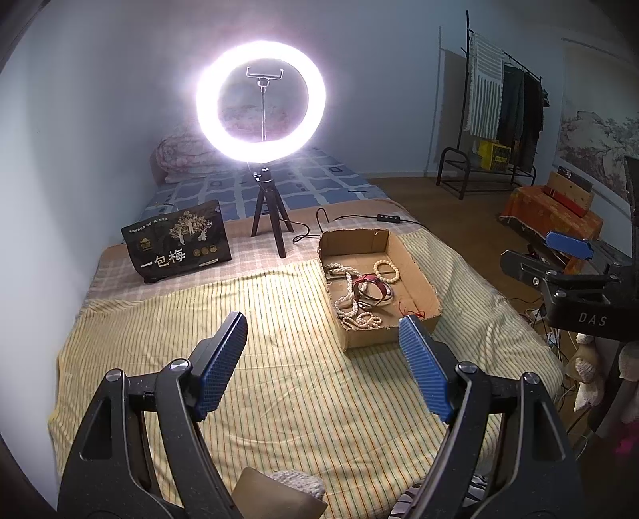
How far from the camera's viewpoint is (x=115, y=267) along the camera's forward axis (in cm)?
50.9

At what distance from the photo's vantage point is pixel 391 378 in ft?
1.061

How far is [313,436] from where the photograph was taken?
255mm

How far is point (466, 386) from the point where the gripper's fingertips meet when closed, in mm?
84

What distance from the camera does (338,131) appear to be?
1.774 meters

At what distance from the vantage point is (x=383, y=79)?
158.9cm

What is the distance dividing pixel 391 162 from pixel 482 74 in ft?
4.062

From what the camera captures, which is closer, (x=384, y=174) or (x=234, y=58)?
(x=234, y=58)

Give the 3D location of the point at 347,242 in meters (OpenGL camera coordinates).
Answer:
(0.062, 0.020, -0.557)

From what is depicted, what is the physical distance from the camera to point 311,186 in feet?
3.285

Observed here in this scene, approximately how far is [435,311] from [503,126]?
241.0 cm

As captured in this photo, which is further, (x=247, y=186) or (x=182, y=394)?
(x=247, y=186)

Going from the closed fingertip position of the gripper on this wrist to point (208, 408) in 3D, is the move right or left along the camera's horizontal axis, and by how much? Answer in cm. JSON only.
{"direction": "left", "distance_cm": 4.0}

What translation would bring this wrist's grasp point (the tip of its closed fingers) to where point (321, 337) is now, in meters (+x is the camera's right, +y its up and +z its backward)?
(0.003, -0.108, -0.259)

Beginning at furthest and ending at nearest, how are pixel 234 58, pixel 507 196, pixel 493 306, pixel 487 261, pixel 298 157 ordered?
pixel 507 196 → pixel 298 157 → pixel 487 261 → pixel 493 306 → pixel 234 58

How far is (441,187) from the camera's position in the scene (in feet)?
6.508

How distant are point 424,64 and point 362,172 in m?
1.216

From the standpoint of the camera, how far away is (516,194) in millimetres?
1293

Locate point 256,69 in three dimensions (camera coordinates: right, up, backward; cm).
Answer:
(-12.2, 35.0, -36.7)

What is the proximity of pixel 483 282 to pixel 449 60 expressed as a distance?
2.300 m

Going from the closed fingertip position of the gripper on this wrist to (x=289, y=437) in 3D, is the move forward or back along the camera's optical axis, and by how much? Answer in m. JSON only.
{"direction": "forward", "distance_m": 0.122}

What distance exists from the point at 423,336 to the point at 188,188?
3.879ft

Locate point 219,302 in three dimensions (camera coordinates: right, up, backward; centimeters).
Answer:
(-19.7, -9.9, -44.5)

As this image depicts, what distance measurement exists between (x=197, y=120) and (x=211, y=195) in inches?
23.05

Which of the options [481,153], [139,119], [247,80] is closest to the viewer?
[247,80]

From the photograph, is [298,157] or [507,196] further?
[507,196]

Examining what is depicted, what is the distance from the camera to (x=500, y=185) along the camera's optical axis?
2195mm
